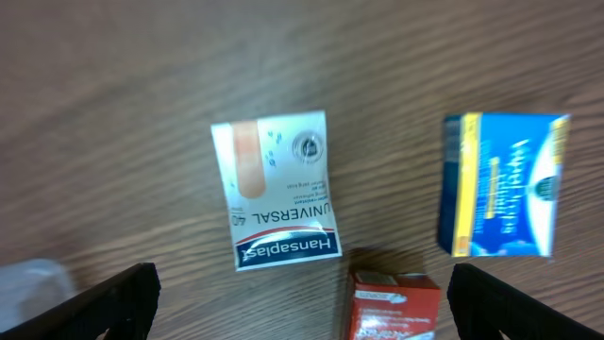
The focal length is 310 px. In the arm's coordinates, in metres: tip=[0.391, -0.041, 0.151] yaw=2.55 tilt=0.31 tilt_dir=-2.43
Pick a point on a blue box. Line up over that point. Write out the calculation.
Blue box: pixel (504, 146)
Going straight down, the gripper lands at: (285, 198)
Gap right in the image ≈ 0.164 m
Gap up in the image ≈ 0.036 m
Image right, in the arm's axes = (cos(yaw), sin(yaw)) = (cos(2.55), sin(2.55)) = (-0.830, 0.558)
Image up, in the arm's axes = (-sin(yaw), cos(yaw)) = (-0.558, -0.830)
Move = gap right × image right + gap up × image up = 0.164 × (-0.830, 0.558) + 0.036 × (-0.558, -0.830) = (-0.156, 0.062) m
Goal = tip + move = (0.391, -0.041) + (-0.156, 0.062) = (0.235, 0.021) m
Length of the move = √((-0.156)² + 0.062²) = 0.168 m
Already lined up (within 0.02 m)? 0.168 ≥ 0.02, so no
